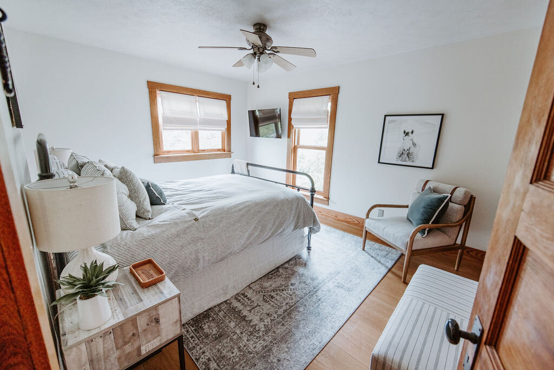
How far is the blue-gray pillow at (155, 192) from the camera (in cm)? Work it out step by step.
Edge pixels: (141, 178), (165, 204)
True size ≈ 31.7 cm
Size in pixels = √((165 − 141)² + (204 − 178)²) = 35 px
Focal length ≈ 220 px
Distance = focal length × true size / size in pixels = 220 × 31.7 / 35 = 199.3 cm
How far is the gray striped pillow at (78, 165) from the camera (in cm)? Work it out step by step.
Edge pixels: (70, 153), (86, 163)
True size ≈ 13.1 cm
Size in pixels = √((86 − 70)² + (163 − 153)²) = 19 px
Distance = focal length × true size / size in pixels = 220 × 13.1 / 19 = 151.7 cm
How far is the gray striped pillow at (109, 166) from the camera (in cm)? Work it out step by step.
Edge pixels: (98, 160), (117, 169)
True size ≈ 18.2 cm
Size in pixels = √((117 − 98)² + (169 − 160)²) = 21 px
Distance = focal length × true size / size in pixels = 220 × 18.2 / 21 = 190.7 cm
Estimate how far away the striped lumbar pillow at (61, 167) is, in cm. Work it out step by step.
Edge pixels: (50, 154), (76, 176)
True size ≈ 22.1 cm
Size in pixels = √((76 − 50)² + (176 − 154)²) = 34 px
Distance = focal length × true size / size in pixels = 220 × 22.1 / 34 = 143.0 cm
